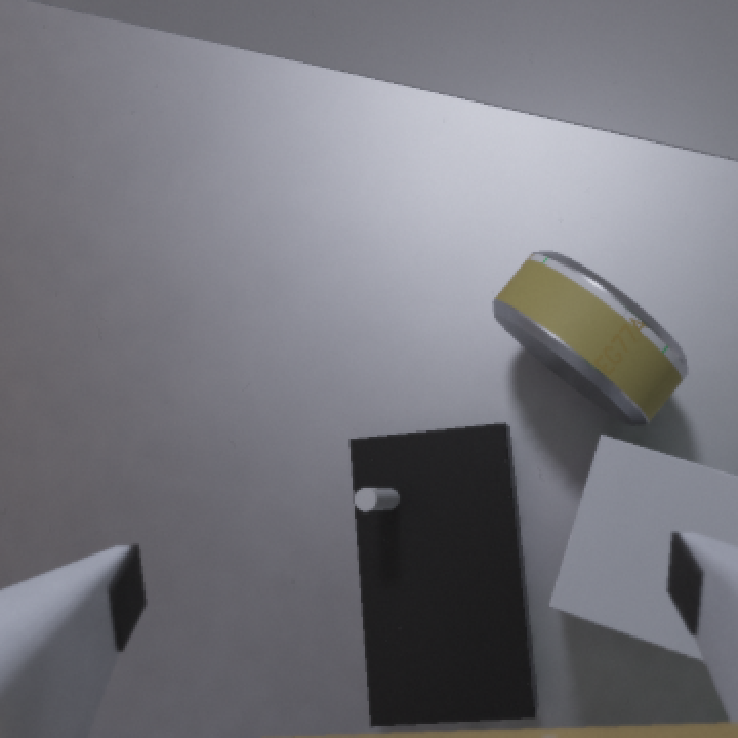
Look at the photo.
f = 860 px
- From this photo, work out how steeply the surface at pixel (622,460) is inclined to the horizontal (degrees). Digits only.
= 0
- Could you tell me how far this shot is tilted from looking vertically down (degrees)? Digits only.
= 17
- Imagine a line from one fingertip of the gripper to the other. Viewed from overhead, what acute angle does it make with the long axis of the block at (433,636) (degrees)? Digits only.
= 86
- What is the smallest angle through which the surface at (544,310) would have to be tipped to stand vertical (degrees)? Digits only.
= 67
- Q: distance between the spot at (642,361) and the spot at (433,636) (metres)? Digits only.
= 0.156
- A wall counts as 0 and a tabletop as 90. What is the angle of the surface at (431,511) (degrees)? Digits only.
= 90
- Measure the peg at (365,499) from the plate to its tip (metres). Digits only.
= 0.044
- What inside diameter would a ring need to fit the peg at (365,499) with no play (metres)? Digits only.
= 0.009
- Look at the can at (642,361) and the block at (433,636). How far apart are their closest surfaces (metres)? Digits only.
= 0.033
